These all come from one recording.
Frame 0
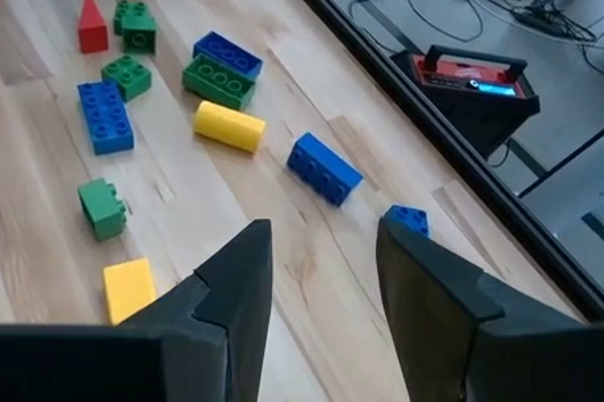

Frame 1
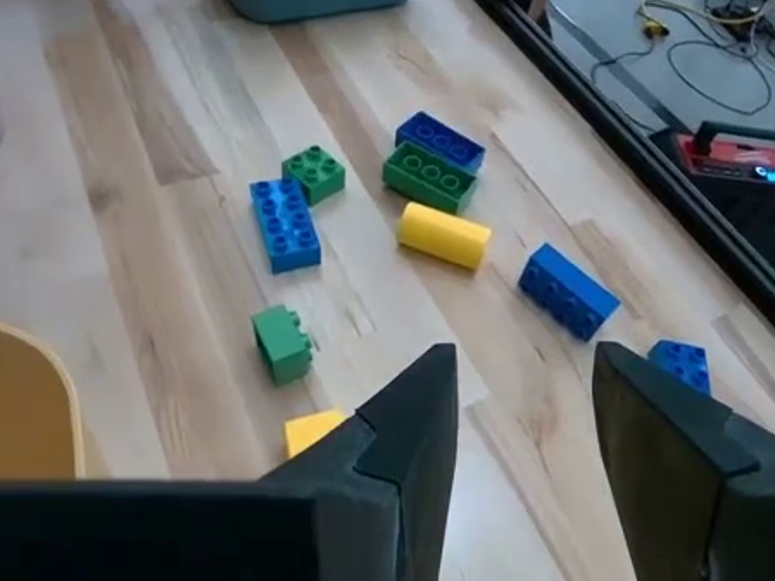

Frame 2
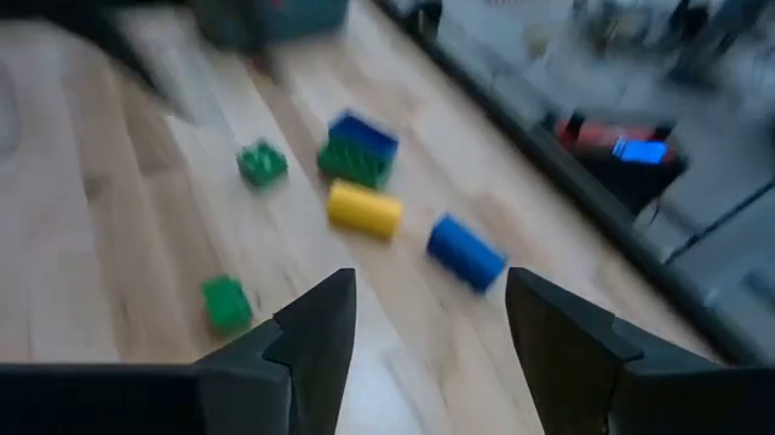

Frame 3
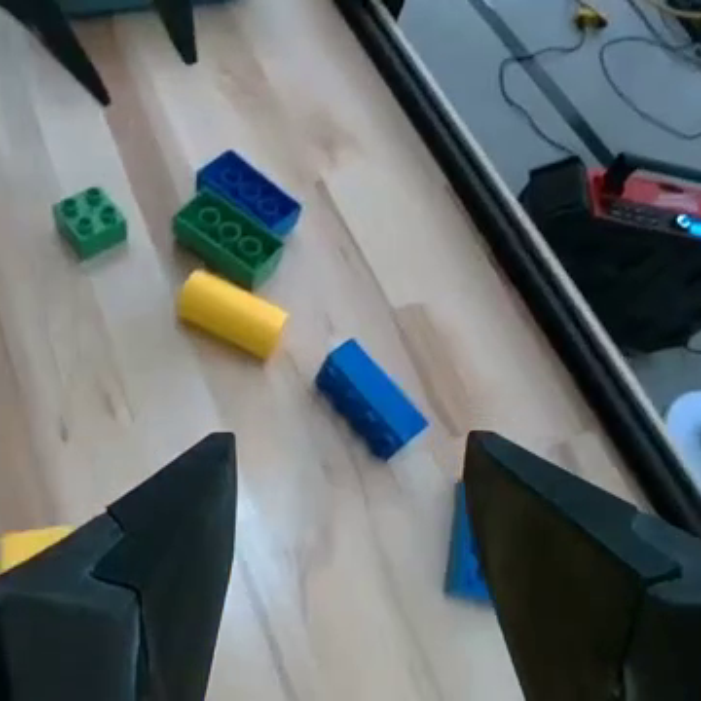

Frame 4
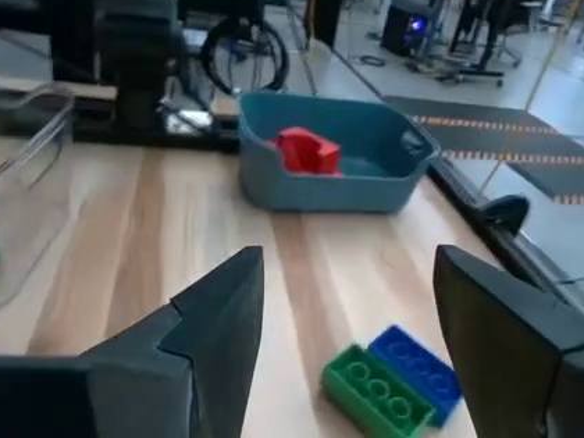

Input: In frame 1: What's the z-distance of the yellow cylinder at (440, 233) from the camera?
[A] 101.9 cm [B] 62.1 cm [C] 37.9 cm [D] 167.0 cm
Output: C
